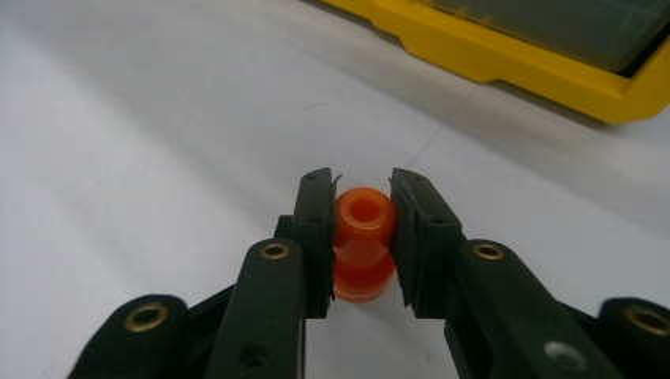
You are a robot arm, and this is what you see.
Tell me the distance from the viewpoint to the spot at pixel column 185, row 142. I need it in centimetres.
17.6
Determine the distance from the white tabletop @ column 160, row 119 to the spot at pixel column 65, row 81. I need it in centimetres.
7.3
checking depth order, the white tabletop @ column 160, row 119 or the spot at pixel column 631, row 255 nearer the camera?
spot at pixel column 631, row 255
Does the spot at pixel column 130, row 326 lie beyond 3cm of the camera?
Yes
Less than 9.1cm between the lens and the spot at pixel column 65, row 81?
No
